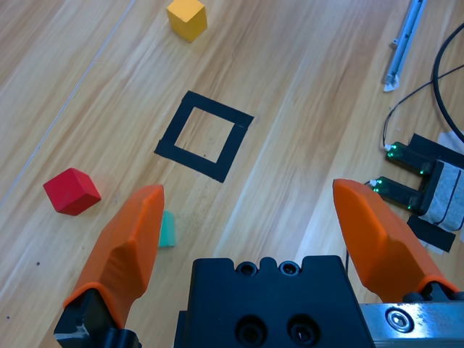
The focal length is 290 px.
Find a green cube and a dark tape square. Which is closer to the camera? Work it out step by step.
Green cube: pixel (167, 229), depth ≈ 33.6 cm
Dark tape square: pixel (204, 135), depth ≈ 38.7 cm
Depths: 33.6 < 38.7
Closer: green cube
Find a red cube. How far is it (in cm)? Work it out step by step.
Location: (71, 191)
Edges: (52, 204), (91, 180)
Apparent size = √((91 − 52)² + (204 − 180)²) = 46 px
Actual size ≈ 5.2 cm
Distance from the camera = focal length × actual size / apparent size = 290 × 5.2 / 46 = 32.8 cm
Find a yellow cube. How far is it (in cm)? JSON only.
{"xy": [187, 19], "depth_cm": 38.7}
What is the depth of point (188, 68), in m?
0.414
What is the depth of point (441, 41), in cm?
40.9
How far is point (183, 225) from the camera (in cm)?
35.7
